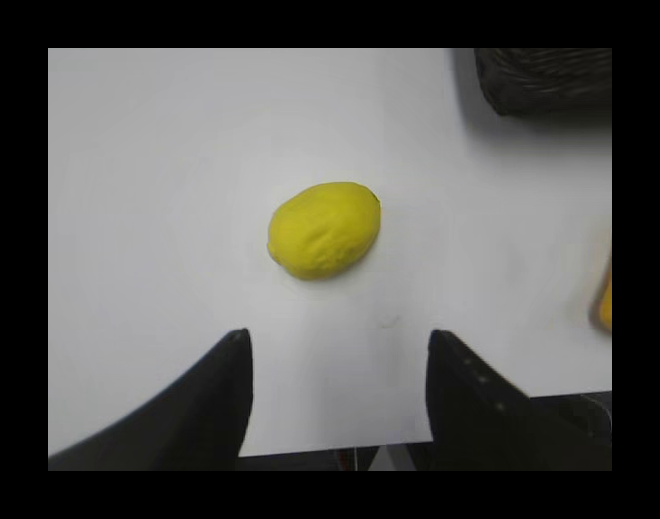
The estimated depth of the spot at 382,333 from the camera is 34.3 cm.
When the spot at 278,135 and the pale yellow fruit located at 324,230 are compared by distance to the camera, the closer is the pale yellow fruit located at 324,230.
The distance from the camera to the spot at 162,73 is 37.4 cm.
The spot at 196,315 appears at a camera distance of 35.2 cm.
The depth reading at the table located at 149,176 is 36.5 cm.
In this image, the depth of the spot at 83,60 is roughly 37.9 cm.
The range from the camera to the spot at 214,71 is 37.1 cm.
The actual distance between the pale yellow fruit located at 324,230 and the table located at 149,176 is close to 17.0 cm.
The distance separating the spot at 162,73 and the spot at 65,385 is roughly 26.4 cm.
